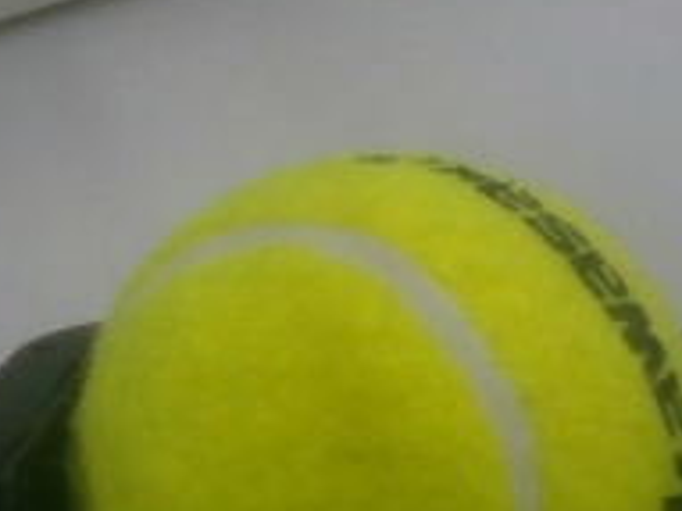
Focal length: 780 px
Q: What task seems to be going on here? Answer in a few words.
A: Handling a tennis ball
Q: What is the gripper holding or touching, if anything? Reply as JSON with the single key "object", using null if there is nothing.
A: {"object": "tennis ball"}
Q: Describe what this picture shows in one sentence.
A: A bright yellow tennis ball with a pale curved seam and dark lettering is seen close up against a plain light grey surface, with a dark object at the left edge.
Q: Depth of the point at (608, 509) from the viewer?
A: 6.2 cm
